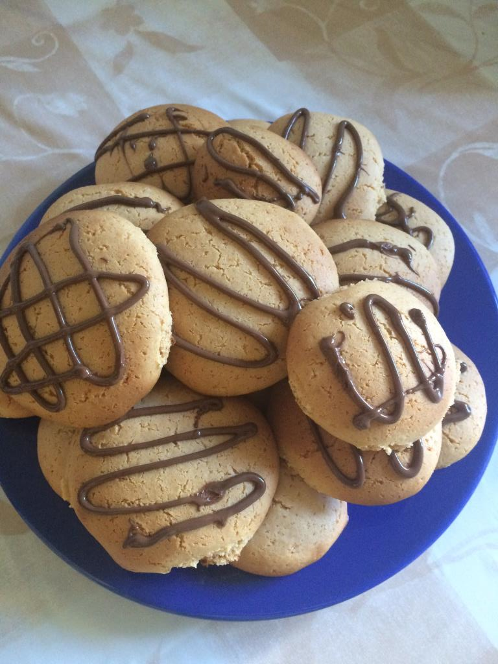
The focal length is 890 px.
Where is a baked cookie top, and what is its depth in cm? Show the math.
Position in the image: (371, 365)
Endpoints: (304, 309), (439, 421)
Span in pixels = √((439 − 304)² + (421 − 309)²) = 175 px
Physical span ≈ 6.1 cm
Depth = focal length × physical span ÷ span in pixels = 890 × 6.1 ÷ 175 = 31.0 cm
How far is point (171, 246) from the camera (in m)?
0.33
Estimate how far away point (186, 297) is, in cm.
32.2
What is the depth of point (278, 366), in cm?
33.0
